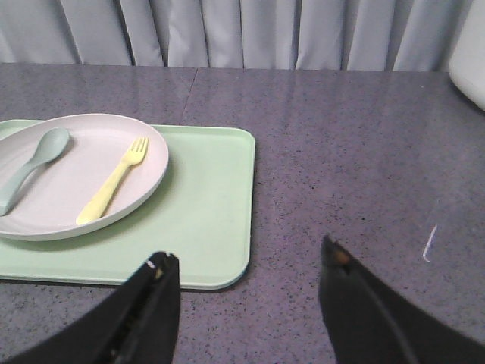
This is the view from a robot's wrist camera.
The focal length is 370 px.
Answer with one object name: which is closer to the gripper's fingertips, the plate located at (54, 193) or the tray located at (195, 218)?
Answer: The tray
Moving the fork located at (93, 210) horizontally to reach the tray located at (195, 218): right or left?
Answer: Right
